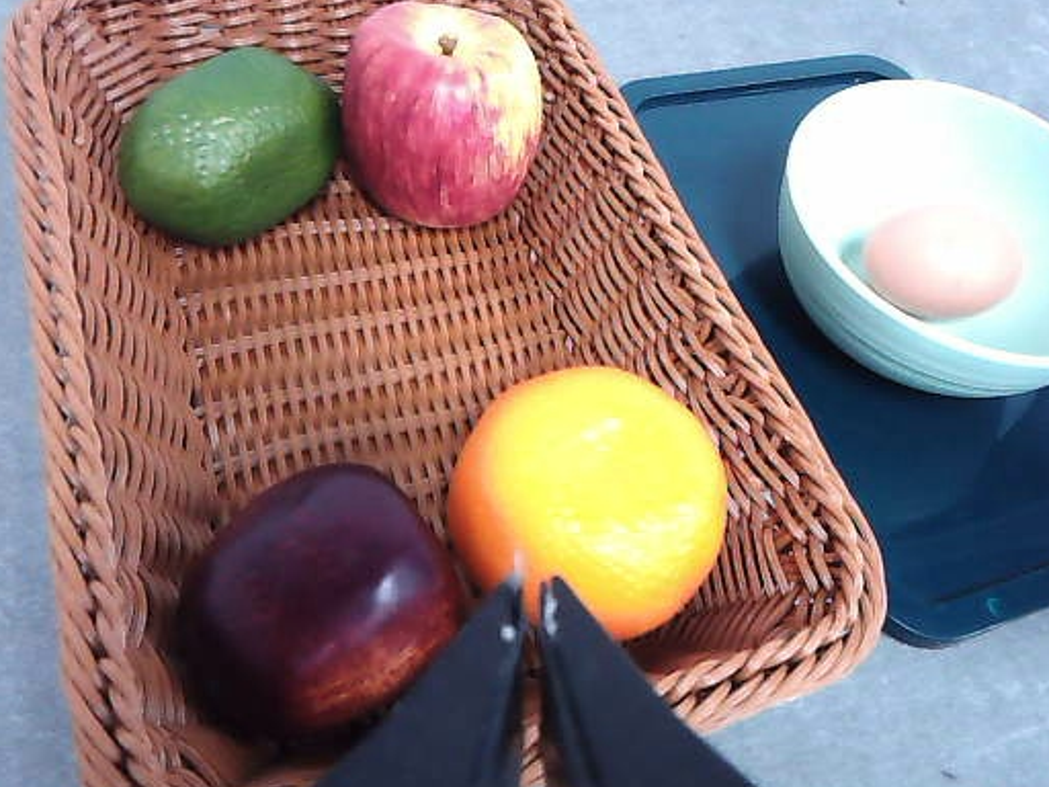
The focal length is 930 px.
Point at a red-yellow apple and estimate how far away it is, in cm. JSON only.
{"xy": [443, 111], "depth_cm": 30.4}
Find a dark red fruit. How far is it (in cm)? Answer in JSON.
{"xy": [318, 599], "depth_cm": 21.3}
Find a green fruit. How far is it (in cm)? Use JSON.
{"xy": [230, 146], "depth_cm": 30.0}
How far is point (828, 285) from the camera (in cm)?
32.2
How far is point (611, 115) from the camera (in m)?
0.331
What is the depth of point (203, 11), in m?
0.343
